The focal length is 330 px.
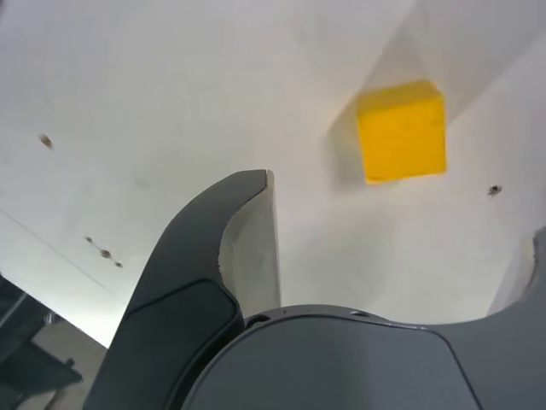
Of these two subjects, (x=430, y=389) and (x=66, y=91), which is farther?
(x=66, y=91)

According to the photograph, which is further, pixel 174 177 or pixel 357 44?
pixel 174 177

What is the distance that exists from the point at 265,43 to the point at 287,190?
0.323ft

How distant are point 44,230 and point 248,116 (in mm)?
249

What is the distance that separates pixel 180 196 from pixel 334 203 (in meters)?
0.121

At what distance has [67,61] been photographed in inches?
8.78

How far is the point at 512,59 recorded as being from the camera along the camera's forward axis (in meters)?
0.170

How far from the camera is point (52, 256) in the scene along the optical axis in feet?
1.136

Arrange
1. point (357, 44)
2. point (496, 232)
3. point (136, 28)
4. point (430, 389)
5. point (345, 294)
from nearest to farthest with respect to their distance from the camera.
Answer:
1. point (430, 389)
2. point (357, 44)
3. point (136, 28)
4. point (496, 232)
5. point (345, 294)

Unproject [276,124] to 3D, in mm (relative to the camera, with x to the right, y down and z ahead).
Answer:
(4, -53, 216)

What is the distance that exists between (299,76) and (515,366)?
0.179m

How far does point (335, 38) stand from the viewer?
0.596 ft

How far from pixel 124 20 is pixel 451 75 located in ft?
0.632

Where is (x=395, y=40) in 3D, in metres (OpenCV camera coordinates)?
(0.066, -0.088, 0.176)

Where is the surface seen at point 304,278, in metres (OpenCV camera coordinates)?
(0.029, 0.063, 0.285)

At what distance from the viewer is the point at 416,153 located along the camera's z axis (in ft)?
0.543

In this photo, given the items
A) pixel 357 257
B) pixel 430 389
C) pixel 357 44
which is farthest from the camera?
pixel 357 257

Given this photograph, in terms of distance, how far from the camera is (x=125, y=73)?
0.219 meters

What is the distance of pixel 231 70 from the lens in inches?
8.00

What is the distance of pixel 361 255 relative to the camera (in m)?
0.259

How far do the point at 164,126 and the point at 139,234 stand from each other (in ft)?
0.372

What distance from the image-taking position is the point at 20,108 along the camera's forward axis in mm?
252

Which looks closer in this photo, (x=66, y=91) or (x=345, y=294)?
(x=66, y=91)
